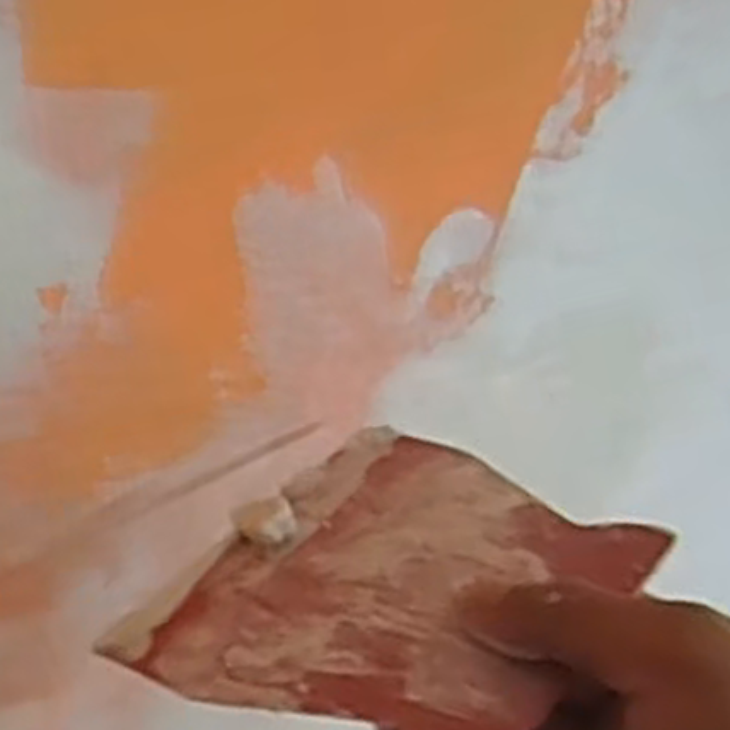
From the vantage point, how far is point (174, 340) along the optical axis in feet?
1.150

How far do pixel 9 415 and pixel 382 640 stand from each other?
110 millimetres

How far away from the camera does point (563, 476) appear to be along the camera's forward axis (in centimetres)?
52.5

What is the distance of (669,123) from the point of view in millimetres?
483

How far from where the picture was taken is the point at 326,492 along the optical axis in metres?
0.375

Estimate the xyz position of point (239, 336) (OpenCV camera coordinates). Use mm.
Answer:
(-36, -8, 366)

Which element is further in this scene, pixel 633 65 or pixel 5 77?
pixel 633 65

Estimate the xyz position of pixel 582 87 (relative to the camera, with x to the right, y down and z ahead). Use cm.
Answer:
(7.3, -9.4, 42.8)

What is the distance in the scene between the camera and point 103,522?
359 mm

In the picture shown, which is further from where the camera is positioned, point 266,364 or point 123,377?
point 266,364

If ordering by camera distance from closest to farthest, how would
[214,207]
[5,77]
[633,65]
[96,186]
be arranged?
[5,77]
[96,186]
[214,207]
[633,65]

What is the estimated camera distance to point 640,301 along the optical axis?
1.718 ft

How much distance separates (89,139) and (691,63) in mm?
266

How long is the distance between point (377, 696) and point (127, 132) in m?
0.148

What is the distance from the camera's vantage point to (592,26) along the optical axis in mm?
422

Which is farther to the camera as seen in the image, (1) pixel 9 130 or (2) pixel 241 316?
(2) pixel 241 316

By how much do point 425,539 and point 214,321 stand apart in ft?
0.277

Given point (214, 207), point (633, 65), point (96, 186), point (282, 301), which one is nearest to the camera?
point (96, 186)

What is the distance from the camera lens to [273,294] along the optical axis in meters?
0.369

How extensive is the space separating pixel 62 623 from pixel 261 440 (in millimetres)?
80

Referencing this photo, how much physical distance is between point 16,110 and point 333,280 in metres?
0.127

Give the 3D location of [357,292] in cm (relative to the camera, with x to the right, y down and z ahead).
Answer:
(-0.2, -2.3, 39.4)

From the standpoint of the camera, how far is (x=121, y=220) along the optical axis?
0.320m
